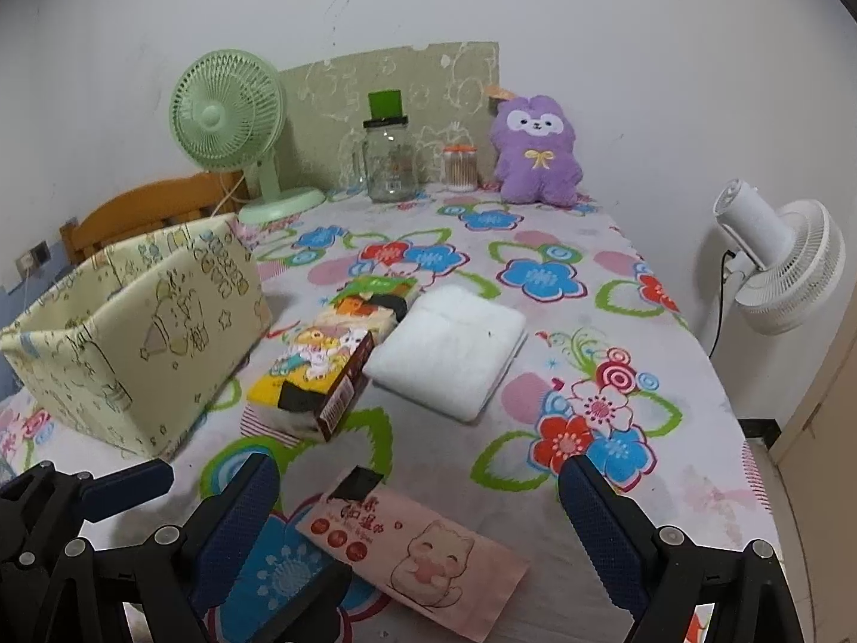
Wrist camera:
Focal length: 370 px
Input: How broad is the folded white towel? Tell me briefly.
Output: I'd say 6.9cm.
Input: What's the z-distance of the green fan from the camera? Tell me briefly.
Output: The camera is 41.8cm from the green fan.
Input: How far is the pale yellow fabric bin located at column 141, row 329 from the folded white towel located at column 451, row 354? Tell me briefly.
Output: Approximately 17.1cm.
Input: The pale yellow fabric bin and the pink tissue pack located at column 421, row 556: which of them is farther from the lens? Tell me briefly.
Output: Looks like the pale yellow fabric bin.
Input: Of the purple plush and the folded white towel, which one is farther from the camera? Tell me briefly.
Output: Looks like the purple plush.
